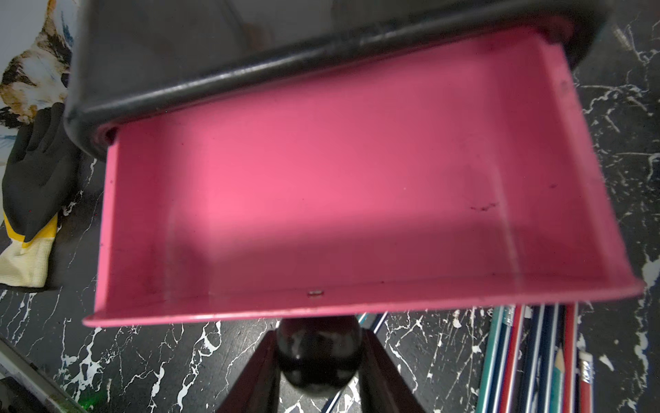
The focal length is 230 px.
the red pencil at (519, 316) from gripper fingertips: 19.5 cm
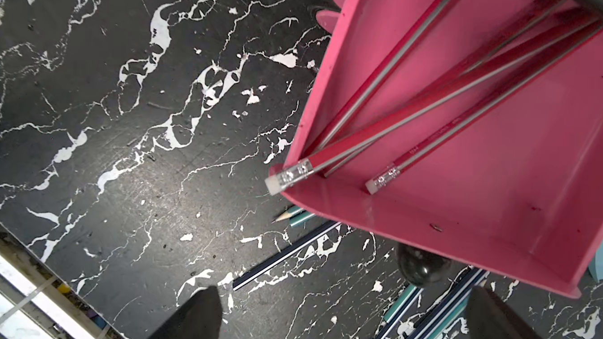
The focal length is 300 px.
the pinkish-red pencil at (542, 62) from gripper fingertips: 15.1 cm
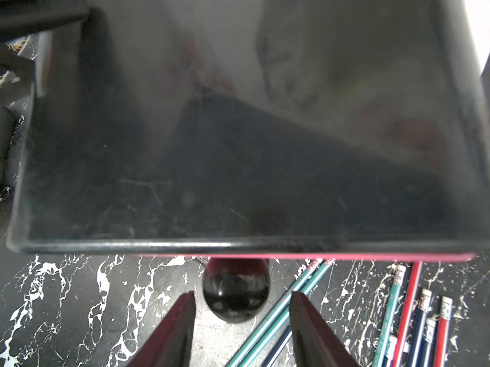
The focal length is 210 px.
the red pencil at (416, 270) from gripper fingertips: 21.8 cm
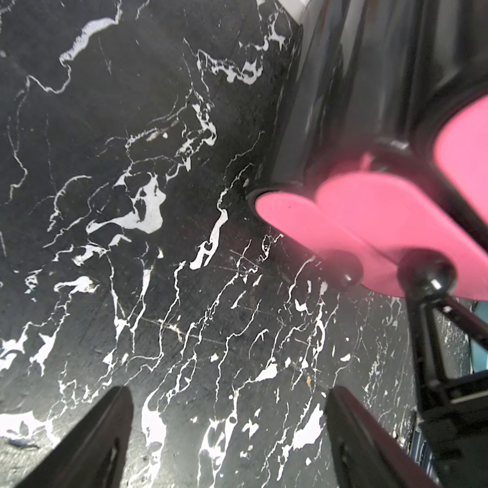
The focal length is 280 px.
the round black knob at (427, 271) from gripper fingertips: 15.8 cm
